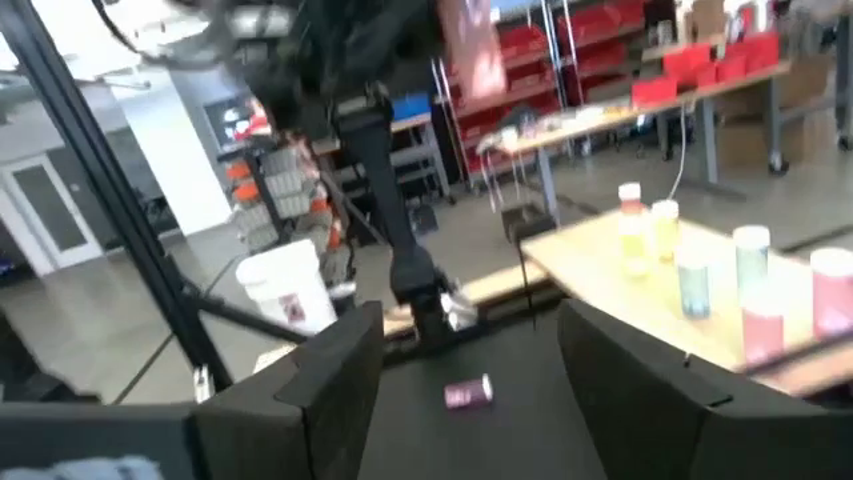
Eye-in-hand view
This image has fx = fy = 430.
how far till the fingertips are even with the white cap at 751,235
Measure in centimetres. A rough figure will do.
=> 27
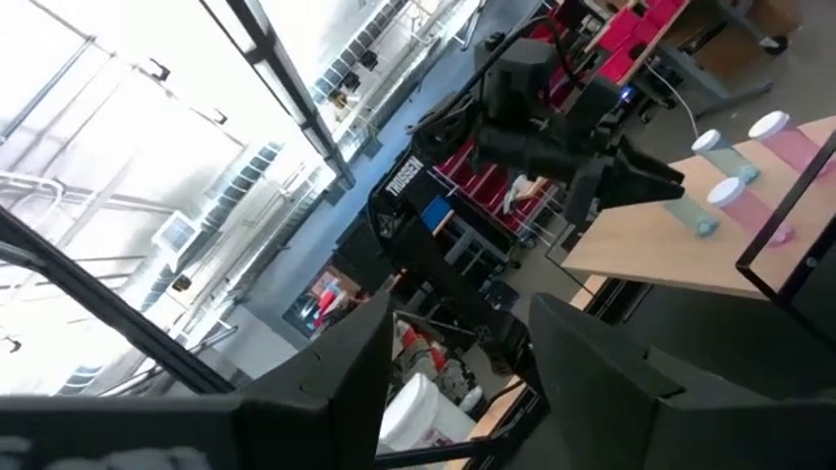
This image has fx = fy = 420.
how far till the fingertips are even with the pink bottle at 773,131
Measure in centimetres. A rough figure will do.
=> 25
